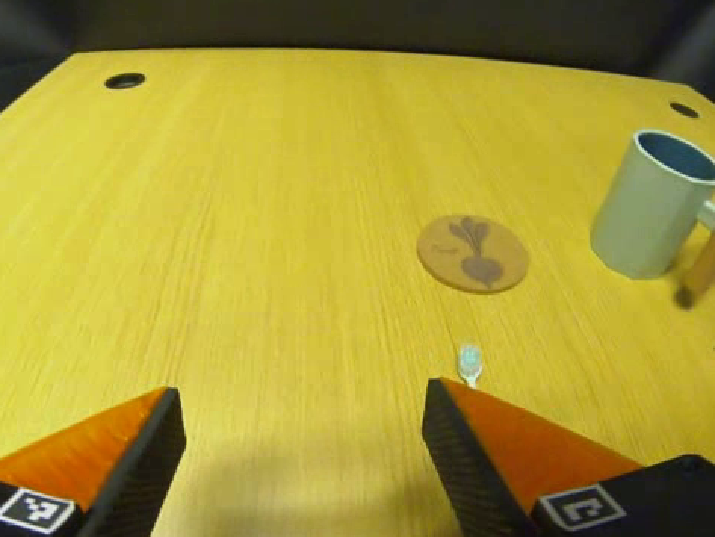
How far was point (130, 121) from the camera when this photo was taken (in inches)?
17.43

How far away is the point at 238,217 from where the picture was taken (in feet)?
1.129

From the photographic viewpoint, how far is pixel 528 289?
0.309m

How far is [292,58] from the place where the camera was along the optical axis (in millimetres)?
608

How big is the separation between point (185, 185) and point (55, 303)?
15.8 centimetres

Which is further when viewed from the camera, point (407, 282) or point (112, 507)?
point (407, 282)

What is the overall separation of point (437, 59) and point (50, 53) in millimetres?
584

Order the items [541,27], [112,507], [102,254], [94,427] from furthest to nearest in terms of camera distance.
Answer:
[541,27] → [102,254] → [94,427] → [112,507]

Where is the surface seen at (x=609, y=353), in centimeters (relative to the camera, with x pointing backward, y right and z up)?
(-27.1, 15.7, -6.5)

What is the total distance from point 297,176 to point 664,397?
33.3 centimetres

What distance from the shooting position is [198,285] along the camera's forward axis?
0.957 ft

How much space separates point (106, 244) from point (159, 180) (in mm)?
92

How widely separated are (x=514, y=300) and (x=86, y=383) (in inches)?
10.23

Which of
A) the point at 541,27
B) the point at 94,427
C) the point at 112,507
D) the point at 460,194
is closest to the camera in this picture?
the point at 112,507

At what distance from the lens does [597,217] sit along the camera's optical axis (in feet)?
1.122

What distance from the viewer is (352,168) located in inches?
15.89

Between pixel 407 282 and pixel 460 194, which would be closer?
pixel 407 282

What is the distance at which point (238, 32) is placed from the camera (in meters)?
0.597

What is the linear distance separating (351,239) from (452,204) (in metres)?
0.094

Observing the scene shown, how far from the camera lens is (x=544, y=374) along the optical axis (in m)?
0.260

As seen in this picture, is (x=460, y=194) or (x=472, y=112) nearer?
(x=460, y=194)

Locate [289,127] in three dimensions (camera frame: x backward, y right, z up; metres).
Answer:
(-0.454, -0.066, 0.157)

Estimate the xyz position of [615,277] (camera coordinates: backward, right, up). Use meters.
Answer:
(-0.321, 0.190, -0.015)
